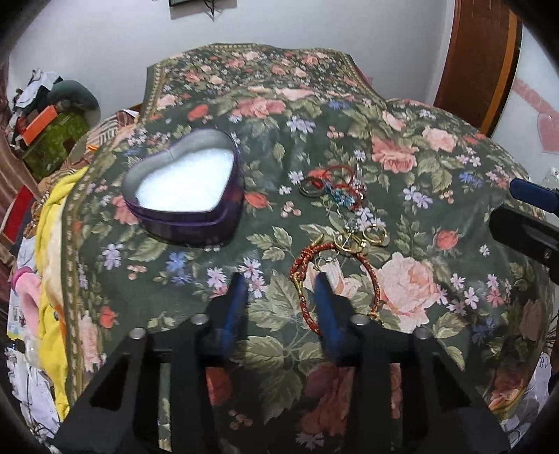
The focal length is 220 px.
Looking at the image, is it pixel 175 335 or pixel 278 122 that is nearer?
pixel 175 335

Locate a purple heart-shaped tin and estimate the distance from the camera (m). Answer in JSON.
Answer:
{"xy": [188, 217], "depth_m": 0.122}

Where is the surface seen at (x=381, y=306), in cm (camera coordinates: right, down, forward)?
(6.3, 5.1, 11.6)

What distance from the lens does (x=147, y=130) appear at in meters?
0.233

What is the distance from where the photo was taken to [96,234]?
0.479 ft

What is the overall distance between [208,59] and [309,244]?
710 millimetres

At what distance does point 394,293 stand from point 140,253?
0.183m

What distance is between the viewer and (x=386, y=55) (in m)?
1.198

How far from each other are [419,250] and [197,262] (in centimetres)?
16.4

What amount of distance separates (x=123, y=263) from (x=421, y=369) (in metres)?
0.183

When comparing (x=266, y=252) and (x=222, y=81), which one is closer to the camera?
(x=266, y=252)

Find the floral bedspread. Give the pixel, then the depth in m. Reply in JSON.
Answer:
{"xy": [401, 115], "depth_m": 0.235}

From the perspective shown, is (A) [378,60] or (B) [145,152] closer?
(B) [145,152]

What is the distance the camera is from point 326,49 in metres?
0.642

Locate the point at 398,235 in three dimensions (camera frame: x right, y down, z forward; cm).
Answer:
(9.2, 0.8, 14.9)

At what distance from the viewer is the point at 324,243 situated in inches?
5.75

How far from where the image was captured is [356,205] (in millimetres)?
164

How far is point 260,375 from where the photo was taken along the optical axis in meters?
0.090

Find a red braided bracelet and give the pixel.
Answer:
(307, 258)

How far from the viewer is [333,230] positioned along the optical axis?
5.97 inches
